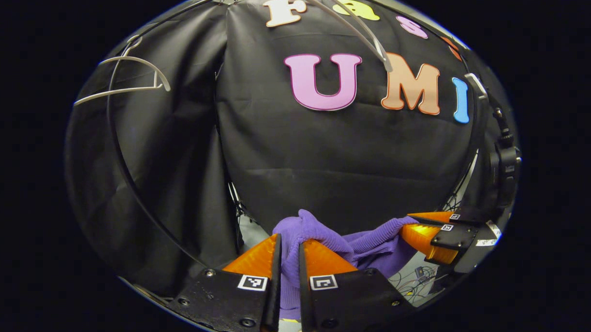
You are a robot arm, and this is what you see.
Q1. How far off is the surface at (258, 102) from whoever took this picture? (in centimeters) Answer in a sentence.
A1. The camera sees the surface at (258, 102) at a depth of 57.1 cm.

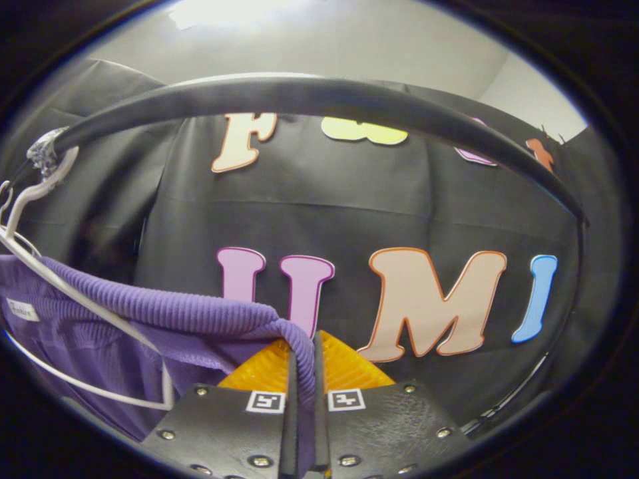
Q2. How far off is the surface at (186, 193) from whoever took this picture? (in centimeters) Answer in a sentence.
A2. The camera sees the surface at (186, 193) at a depth of 55.8 cm.

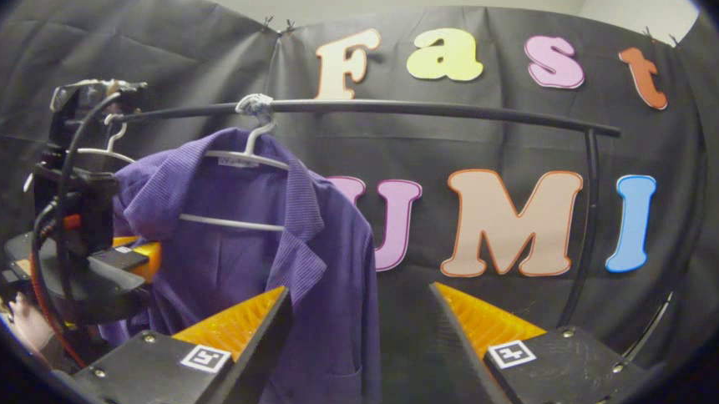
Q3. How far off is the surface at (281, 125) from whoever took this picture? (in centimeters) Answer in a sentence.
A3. The camera sees the surface at (281, 125) at a depth of 90.6 cm.

